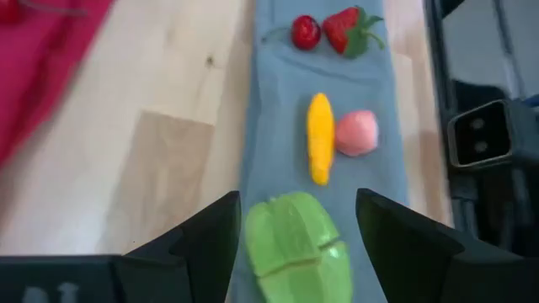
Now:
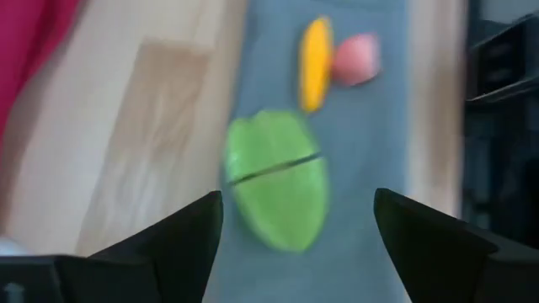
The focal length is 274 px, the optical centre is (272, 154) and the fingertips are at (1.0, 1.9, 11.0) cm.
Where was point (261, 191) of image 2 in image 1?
[289, 284]
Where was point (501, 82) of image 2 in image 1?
[481, 153]
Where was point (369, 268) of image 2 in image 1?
out of view
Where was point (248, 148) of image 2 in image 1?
[272, 236]
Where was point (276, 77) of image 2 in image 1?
[284, 151]
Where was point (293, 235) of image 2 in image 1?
out of view
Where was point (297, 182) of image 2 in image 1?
[324, 270]
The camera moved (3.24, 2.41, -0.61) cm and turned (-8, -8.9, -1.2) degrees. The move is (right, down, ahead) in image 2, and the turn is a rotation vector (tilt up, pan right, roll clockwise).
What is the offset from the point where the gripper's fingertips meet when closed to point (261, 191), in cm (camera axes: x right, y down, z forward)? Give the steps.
Match in image 1: (289, 284)
Lens distortion: small
Without the rotation = (289, 284) rotated by (8, 8.9, 1.2) degrees = (328, 243)
Disparity in x = 328 - 261 = 67 px
Pixels from centre = 328 - 272 = 56 px
Depth = (focal length * move right - pixels from centre * move ahead) / disparity = (274 * 3.24 - 56 * (-0.61)) / 67 = (887.76 - (-34.16)) / 67 = 921.92 / 67 = 13.8 cm
Right of the camera = (x - centre x) * depth / focal length = (261 - 272) * 13.8 / 274 = -0.6 cm
Down from the camera = (y - centre y) * depth / focal length = (191 - 154) * 13.8 / 274 = 1.9 cm
Offset = (right, down, depth) - fingertips = (-0.6, 1.9, 13.8) - (1.0, 1.9, 11.0) = (-1.6, 0.0, 2.8) cm
Between the fingers? no
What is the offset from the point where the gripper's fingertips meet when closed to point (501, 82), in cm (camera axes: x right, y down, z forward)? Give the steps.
Match in image 1: (481, 153)
Lens distortion: small
Without the rotation = (481, 153) rotated by (8, 8.9, 1.2) degrees = (561, 117)
Disparity in x = 561 - 501 = 60 px
Pixels from centre = 561 - 272 = 289 px
Depth = (focal length * move right - pixels from centre * move ahead) / disparity = (274 * 3.24 - 289 * (-0.61)) / 60 = (887.76 - (-176.29)) / 60 = 1064.05 / 60 = 17.7 cm
Right of the camera ~ 15.0 cm
Down from the camera ~ -4.7 cm
Offset = (right, down, depth) - fingertips = (15.0, -4.7, 17.7) - (1.0, 1.9, 11.0) = (14.0, -6.6, 6.7) cm
Between the fingers? no
